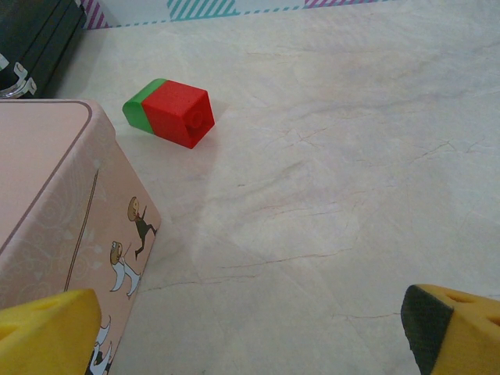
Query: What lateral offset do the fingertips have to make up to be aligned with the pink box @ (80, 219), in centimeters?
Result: left 6.7 centimeters
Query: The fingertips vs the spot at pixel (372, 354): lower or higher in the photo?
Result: higher
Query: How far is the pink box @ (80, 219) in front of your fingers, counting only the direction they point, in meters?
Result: approx. 0.035 meters
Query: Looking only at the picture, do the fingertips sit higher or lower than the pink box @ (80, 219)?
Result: lower
